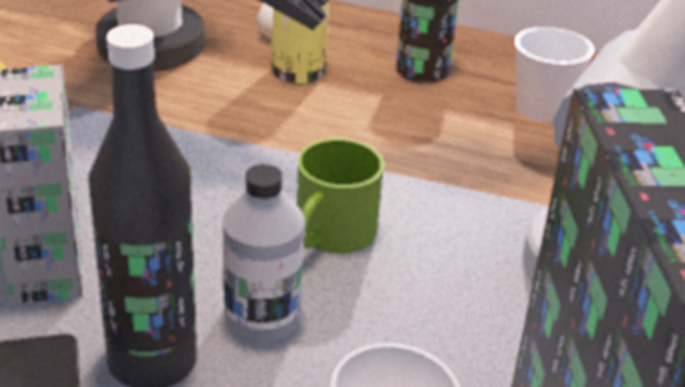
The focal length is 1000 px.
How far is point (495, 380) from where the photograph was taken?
84.1 centimetres

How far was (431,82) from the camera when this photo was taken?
3.972ft

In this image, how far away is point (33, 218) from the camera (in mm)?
818

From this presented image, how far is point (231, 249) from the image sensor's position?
0.81 m

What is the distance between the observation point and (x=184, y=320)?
0.78 metres

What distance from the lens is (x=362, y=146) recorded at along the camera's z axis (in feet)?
3.17

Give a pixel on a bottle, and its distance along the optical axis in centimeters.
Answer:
[262,258], 80.0 centimeters

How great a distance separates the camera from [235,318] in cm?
84.9

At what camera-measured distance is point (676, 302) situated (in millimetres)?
436

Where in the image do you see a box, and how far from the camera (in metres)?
(656,347), 0.458 metres

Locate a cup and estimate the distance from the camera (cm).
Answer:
(547, 77), 111.7 cm
